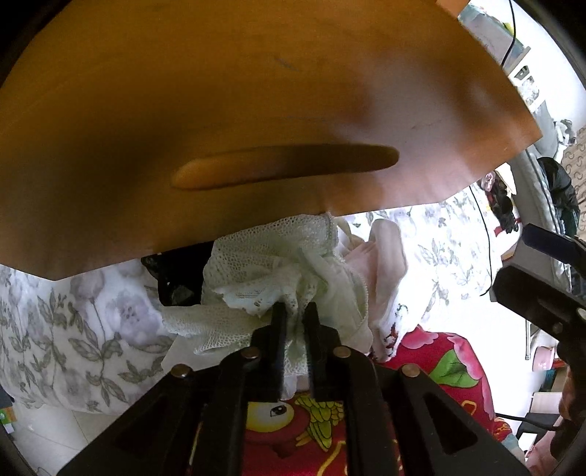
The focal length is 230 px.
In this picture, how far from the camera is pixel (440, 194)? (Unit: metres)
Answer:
Around 0.174 metres.
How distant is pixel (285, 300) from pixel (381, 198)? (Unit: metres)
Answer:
Around 0.097 metres.
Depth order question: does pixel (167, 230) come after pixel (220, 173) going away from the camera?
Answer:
Yes.
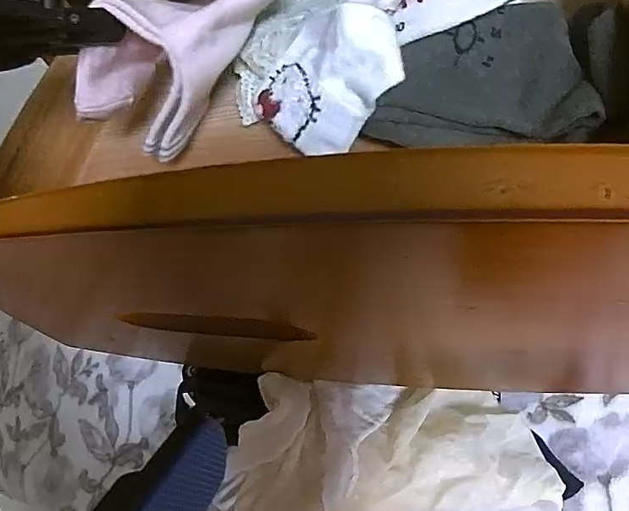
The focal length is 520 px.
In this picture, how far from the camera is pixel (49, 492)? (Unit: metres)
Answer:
Around 0.446 metres.
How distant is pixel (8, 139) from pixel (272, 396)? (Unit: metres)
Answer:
Around 0.229 metres.
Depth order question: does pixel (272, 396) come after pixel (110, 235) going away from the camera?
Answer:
Yes.
